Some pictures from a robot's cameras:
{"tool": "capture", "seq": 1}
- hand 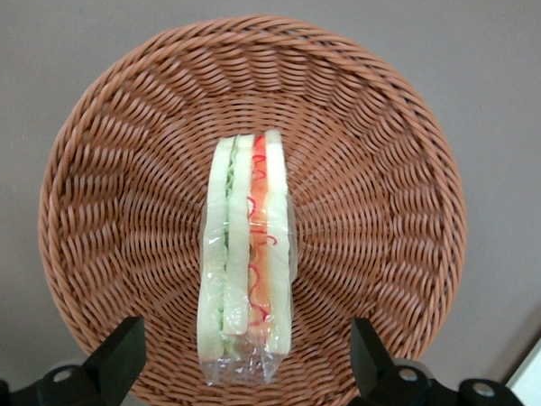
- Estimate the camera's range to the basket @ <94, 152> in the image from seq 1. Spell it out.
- Twenty-five centimetres.
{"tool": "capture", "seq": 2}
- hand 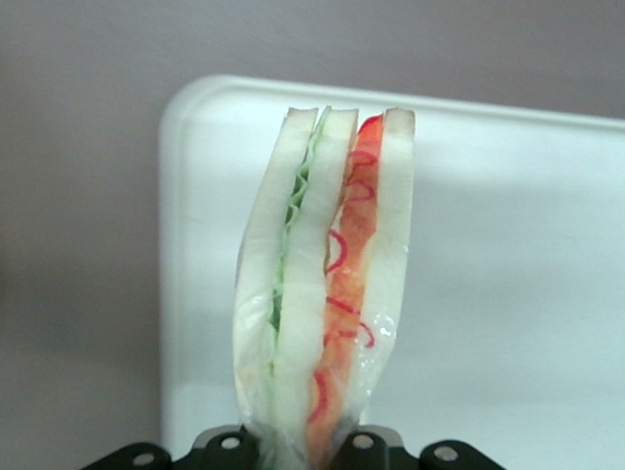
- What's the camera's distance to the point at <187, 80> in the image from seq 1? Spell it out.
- Twenty-five centimetres.
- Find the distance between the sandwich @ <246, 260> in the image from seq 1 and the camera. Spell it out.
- Nineteen centimetres.
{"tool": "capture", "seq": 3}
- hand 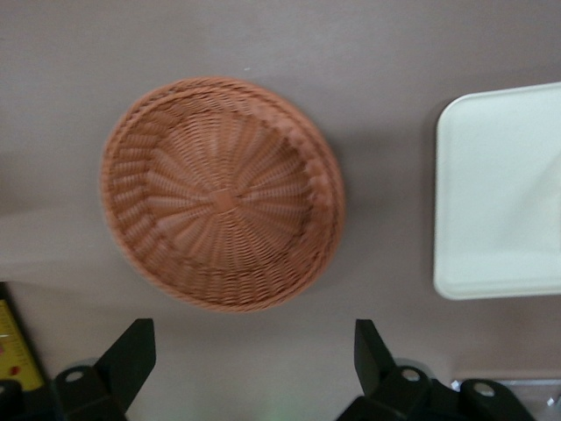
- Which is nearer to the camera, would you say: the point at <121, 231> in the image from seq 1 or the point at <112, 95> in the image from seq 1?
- The point at <112, 95> in the image from seq 1.
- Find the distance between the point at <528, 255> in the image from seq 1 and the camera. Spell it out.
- Twenty-nine centimetres.
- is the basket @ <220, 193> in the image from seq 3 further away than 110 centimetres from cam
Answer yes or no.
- No.
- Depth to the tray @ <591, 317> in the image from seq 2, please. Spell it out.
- Twenty-eight centimetres.
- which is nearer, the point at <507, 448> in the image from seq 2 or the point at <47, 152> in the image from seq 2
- The point at <47, 152> in the image from seq 2.
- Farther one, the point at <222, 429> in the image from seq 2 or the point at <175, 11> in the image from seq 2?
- The point at <175, 11> in the image from seq 2.
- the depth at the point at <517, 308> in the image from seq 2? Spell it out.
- Twenty-eight centimetres.
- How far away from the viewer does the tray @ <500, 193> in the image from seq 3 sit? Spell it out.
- Forty-one centimetres.
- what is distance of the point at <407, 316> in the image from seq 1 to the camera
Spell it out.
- Twenty-five centimetres.
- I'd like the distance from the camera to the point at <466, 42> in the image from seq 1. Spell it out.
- Twenty-seven centimetres.
